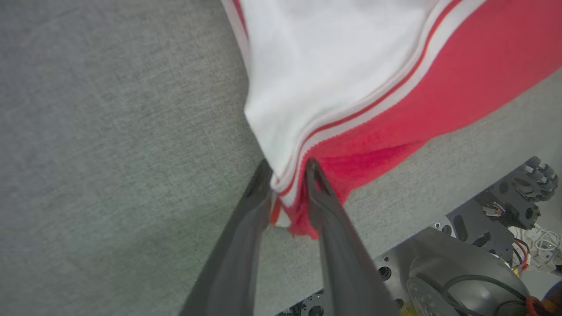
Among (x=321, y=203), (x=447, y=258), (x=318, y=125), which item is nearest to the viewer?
(x=321, y=203)

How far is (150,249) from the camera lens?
0.329 feet

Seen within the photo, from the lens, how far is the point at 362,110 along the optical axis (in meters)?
0.103

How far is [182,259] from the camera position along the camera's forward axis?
10.5 cm

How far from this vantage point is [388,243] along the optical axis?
13.6cm

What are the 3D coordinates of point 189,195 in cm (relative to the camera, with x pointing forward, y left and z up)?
(10.0, 4.3, -2.1)

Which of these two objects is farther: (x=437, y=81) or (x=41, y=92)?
(x=437, y=81)

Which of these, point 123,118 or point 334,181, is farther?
point 334,181

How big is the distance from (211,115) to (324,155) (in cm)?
5.7

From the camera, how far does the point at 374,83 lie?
0.334 ft

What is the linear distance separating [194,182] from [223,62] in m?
0.056

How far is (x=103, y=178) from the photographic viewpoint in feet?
0.294

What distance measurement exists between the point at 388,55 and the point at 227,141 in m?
0.087

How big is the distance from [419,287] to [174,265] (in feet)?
1.225

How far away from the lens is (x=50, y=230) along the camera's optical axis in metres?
0.088

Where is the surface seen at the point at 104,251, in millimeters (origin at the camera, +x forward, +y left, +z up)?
(95, 82, -47)

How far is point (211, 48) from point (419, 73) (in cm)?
10.1

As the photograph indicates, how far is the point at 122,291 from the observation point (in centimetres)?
10.1

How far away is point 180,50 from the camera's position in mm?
88

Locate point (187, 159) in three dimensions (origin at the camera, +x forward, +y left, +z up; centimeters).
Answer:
(9.6, 4.2, -0.4)

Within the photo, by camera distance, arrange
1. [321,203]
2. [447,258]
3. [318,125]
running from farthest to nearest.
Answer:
1. [447,258]
2. [318,125]
3. [321,203]

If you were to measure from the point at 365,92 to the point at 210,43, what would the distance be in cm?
7.3

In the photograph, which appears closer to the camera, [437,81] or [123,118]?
[123,118]
